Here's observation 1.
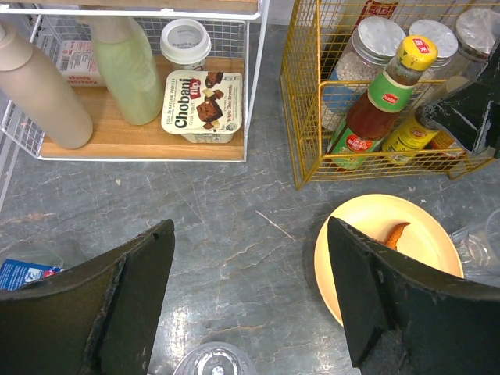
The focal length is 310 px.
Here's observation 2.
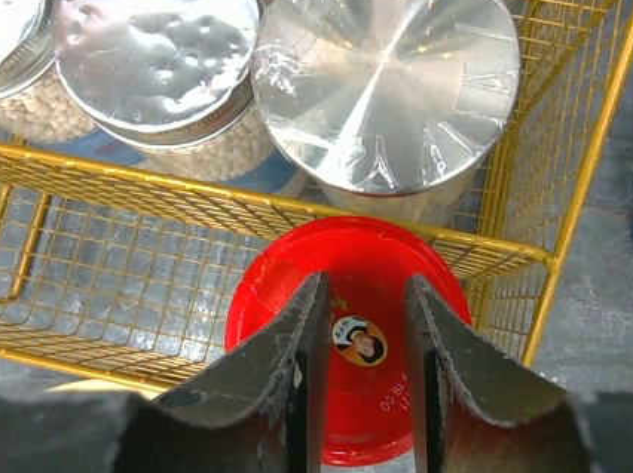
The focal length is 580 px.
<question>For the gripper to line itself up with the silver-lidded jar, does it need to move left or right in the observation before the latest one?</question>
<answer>right</answer>
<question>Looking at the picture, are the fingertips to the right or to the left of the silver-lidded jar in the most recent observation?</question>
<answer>right</answer>
